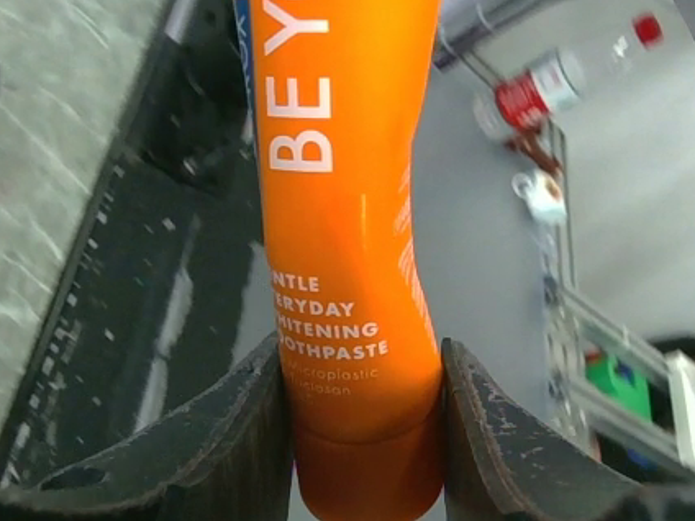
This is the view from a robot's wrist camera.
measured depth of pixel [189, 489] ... 7.3 cm
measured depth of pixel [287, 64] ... 9.4 cm
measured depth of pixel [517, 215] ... 84.6 cm
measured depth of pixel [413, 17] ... 9.4 cm
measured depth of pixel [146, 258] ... 47.6 cm
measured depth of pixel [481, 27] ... 79.7 cm
